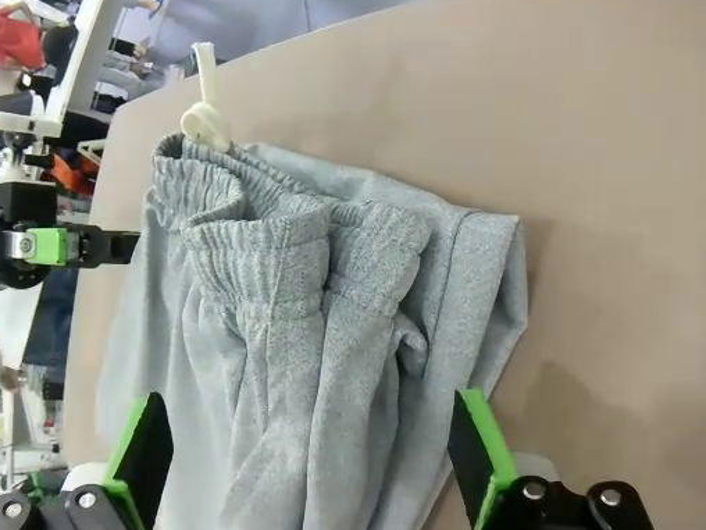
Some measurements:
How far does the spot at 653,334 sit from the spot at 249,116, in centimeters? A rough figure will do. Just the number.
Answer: 32
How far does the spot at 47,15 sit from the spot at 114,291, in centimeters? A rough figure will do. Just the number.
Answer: 371
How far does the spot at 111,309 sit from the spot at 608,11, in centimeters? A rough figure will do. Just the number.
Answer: 60
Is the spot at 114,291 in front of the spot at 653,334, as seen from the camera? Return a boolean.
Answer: False
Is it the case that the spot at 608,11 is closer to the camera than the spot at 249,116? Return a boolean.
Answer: True
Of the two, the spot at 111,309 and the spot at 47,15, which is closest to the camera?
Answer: spot at 111,309
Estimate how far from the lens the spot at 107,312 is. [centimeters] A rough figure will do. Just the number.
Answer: 60
